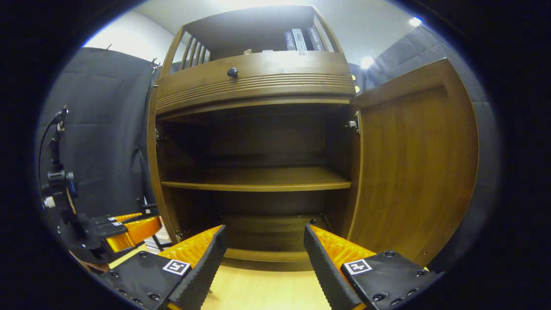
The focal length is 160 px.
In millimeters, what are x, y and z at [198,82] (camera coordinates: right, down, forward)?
(-200, -223, 335)

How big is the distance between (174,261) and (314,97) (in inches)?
14.67

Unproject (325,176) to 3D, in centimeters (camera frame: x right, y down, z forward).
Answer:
(14.7, 6.8, 43.3)

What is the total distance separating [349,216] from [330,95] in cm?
33.3

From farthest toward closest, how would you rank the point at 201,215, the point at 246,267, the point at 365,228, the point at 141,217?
the point at 201,215, the point at 246,267, the point at 365,228, the point at 141,217

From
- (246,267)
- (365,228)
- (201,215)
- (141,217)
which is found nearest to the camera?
(141,217)

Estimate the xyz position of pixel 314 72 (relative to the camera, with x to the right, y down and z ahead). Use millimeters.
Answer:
(94, -216, 307)

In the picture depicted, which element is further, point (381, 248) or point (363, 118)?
point (363, 118)

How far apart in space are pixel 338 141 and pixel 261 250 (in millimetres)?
483

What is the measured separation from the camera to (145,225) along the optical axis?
0.478 ft

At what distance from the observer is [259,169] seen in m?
0.582

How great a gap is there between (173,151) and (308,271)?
2.299ft

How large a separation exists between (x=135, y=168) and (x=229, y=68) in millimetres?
1007

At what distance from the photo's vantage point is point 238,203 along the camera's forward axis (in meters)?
0.750

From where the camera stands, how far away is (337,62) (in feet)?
0.984

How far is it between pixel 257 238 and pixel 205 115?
53.3cm

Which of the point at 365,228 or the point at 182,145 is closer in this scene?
the point at 365,228

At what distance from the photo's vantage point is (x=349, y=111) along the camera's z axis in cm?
33.3

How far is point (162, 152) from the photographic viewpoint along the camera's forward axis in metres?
0.412

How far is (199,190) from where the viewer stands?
626 millimetres

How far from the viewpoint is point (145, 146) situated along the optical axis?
0.791m

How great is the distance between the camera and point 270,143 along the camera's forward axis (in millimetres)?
729

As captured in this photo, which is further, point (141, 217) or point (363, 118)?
point (363, 118)
